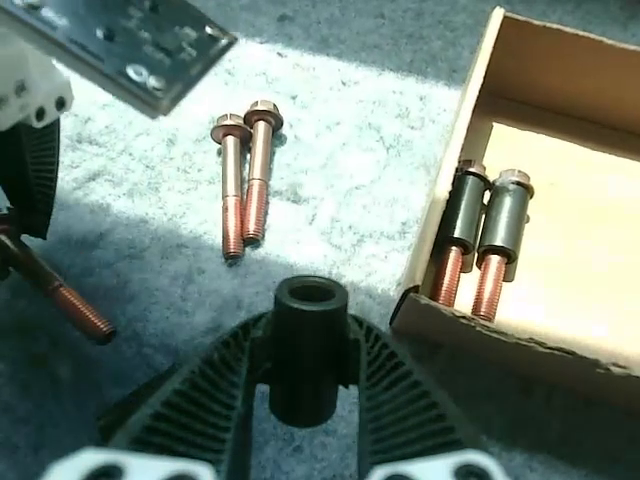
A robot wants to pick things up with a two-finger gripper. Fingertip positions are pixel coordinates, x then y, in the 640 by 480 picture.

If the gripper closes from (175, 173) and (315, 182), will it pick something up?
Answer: Yes

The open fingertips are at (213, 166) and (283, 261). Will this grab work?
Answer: No

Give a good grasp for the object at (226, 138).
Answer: [[199, 175], [291, 184]]

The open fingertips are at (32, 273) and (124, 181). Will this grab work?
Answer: No

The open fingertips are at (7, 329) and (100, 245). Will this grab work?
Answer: Yes

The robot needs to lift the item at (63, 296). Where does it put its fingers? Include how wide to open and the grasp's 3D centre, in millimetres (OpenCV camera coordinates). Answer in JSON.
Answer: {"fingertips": [[42, 332], [106, 276]], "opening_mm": 32, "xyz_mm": [-106, 26, 188]}

